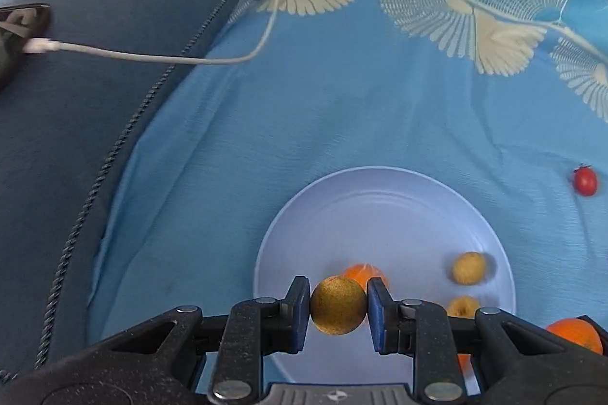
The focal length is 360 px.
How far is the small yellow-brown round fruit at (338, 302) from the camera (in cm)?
13.8
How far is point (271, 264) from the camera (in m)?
0.239
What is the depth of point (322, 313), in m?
0.128
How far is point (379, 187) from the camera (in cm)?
28.9
